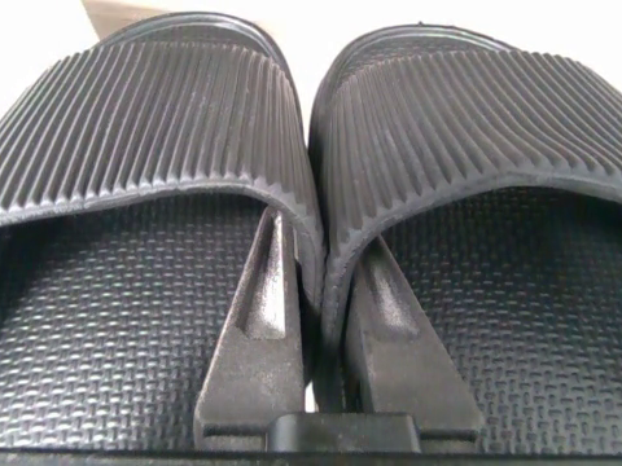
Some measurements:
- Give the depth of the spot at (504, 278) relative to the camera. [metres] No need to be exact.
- I'd estimate 0.11 m.
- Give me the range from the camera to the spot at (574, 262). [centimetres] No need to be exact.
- Maybe 11 cm.
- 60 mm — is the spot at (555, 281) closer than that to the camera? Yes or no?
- No.
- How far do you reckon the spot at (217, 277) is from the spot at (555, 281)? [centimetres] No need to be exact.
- Roughly 8 cm in a straight line.
